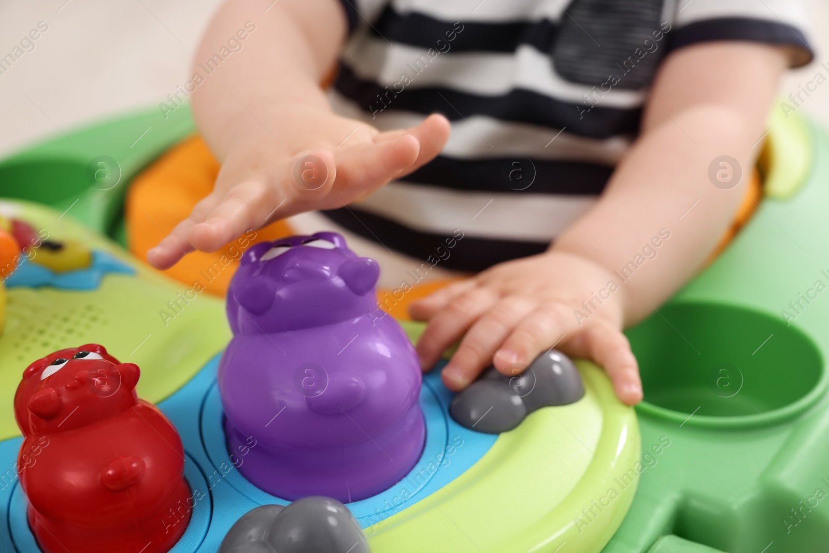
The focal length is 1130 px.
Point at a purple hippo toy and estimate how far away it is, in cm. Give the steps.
Location: (317, 374)
Edges: (285, 240), (347, 501)
Size in the image = sqrt((347 - 285)**2 + (501 - 240)**2) = 268 px
Real size ~ 8.1 cm
Depth = focal length * real size / size in the image = 1130 * 8.1 / 268 = 34.2 cm
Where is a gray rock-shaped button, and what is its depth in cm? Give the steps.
Location: (517, 393)
Edges: (453, 416), (577, 371)
Size in the image = sqrt((577 - 453)**2 + (416 - 371)**2) = 132 px
Real size ~ 4.4 cm
Depth = focal length * real size / size in the image = 1130 * 4.4 / 132 = 37.7 cm
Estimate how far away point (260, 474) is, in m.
0.35
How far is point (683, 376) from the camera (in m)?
0.48
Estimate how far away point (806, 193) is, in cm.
51.4
